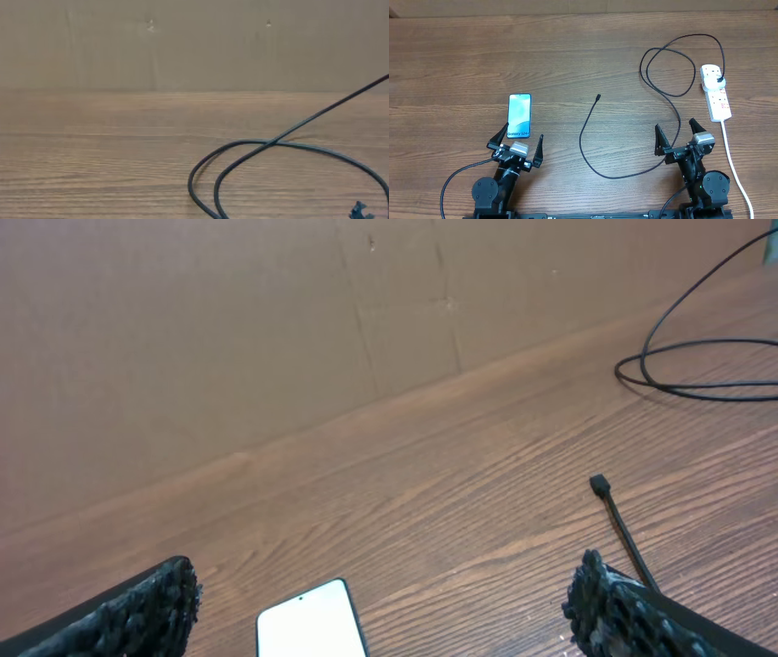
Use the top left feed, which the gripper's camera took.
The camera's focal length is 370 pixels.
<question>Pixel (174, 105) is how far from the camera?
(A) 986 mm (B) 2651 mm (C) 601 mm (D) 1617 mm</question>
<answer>C</answer>
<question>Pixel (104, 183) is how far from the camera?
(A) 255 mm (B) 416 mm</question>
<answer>B</answer>
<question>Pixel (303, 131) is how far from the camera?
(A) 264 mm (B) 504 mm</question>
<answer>B</answer>
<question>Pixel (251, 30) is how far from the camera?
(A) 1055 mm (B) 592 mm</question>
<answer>B</answer>
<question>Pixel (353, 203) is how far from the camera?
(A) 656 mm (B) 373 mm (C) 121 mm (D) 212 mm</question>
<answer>B</answer>
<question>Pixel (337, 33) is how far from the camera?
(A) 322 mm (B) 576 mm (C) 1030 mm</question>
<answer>B</answer>
